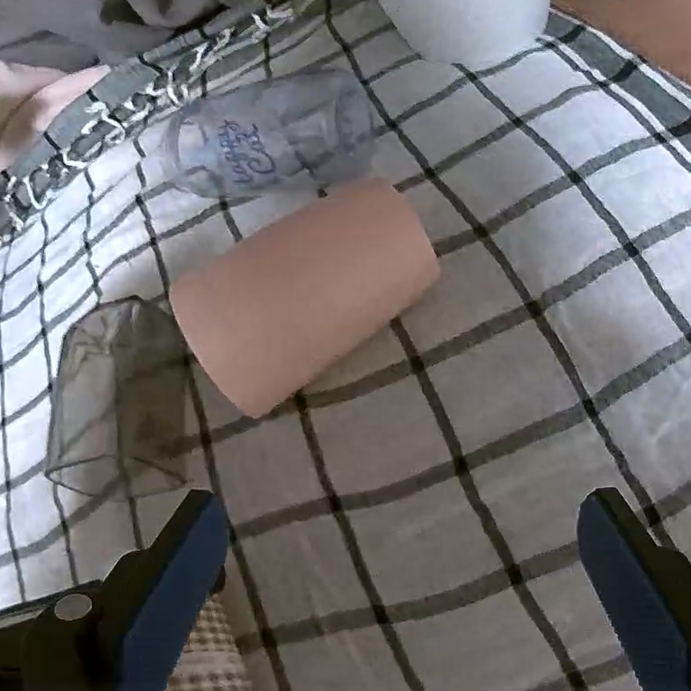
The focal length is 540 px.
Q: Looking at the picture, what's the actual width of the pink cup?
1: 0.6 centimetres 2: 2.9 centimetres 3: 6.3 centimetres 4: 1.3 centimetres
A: 3
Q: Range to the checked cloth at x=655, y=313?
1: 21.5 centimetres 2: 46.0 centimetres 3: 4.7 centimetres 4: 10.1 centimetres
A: 1
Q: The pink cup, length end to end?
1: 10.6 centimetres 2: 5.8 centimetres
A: 1
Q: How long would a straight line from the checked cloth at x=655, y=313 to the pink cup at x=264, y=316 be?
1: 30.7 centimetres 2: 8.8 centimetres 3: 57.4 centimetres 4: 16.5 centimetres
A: 4
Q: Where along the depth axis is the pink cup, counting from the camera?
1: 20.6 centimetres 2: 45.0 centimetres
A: 1
